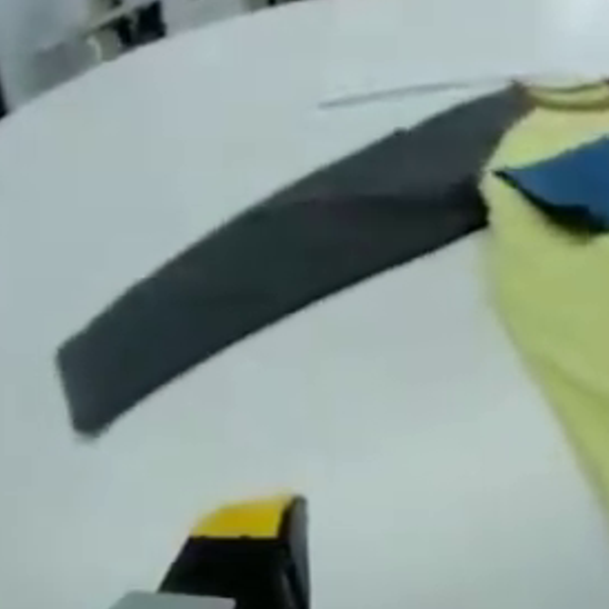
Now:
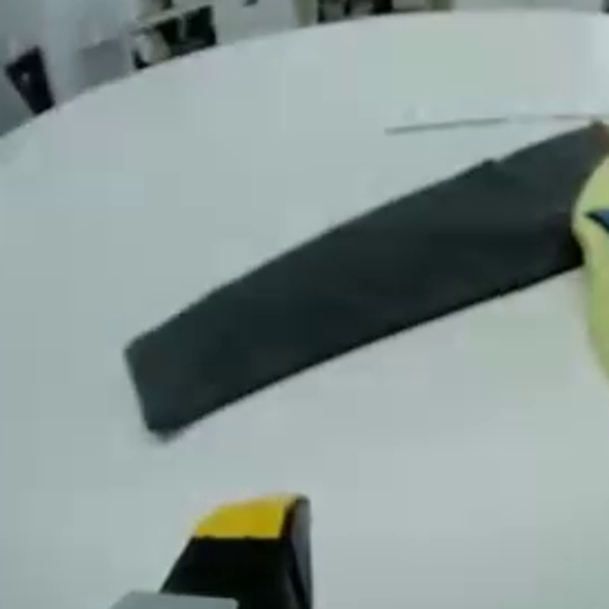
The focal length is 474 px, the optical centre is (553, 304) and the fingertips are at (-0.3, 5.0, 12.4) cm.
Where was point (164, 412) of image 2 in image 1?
[89, 411]
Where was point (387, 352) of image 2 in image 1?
[294, 327]
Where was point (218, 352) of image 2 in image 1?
[139, 345]
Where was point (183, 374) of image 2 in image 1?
[107, 371]
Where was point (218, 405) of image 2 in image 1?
[138, 398]
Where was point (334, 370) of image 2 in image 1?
[244, 351]
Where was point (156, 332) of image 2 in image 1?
[84, 332]
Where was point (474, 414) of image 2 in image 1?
[374, 384]
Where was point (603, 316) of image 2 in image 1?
[505, 276]
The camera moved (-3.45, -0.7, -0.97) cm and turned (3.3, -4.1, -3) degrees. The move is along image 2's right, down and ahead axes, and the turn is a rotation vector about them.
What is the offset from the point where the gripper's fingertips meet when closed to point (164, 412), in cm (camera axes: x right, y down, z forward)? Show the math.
In image 1: (89, 411)
Lens distortion: too large to triangulate
Depth by eye: about 18.8 cm
Right of the camera: about -21.3 cm
Down from the camera: about 5.9 cm
From the fingertips = (right, down, depth) - fingertips = (-21.3, 5.9, 18.8) - (-0.3, 5.0, 12.4) = (-21.0, 0.9, 6.4) cm
Between the fingers? no
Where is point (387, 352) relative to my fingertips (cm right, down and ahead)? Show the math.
In image 1: (294, 327)
Lens distortion: too large to triangulate
Depth by eye: about 24.2 cm
Right of the camera: about -8.9 cm
Down from the camera: about 2.6 cm
From the fingertips = (right, down, depth) - fingertips = (-8.9, 2.6, 24.2) - (-0.3, 5.0, 12.4) = (-8.6, -2.4, 11.8) cm
Between the fingers? no
